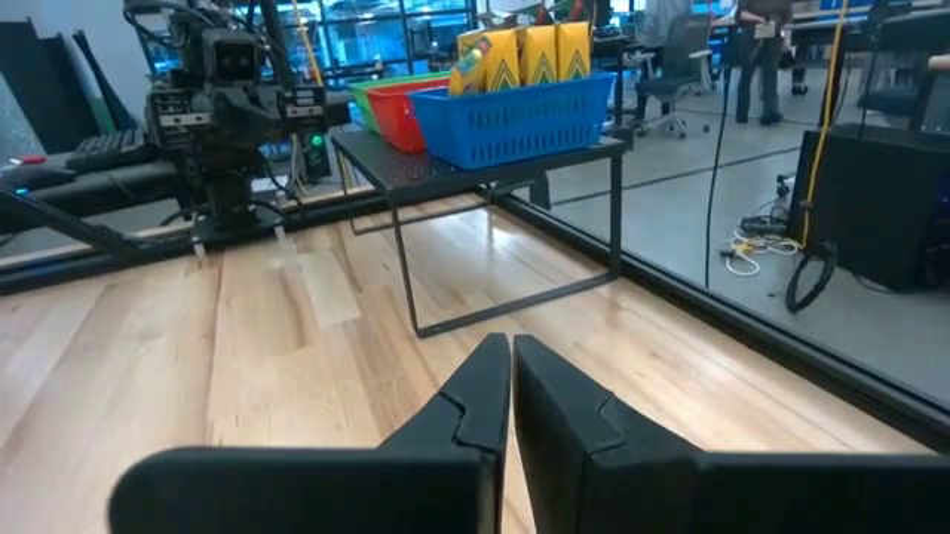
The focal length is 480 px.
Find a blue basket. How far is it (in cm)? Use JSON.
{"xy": [493, 128], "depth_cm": 36.2}
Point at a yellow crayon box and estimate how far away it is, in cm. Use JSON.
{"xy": [536, 36], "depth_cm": 37.0}
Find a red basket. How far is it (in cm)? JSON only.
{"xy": [401, 132], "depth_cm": 45.9}
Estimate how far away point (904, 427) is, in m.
0.281
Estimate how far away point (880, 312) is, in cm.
182.9
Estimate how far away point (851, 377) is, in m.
0.306
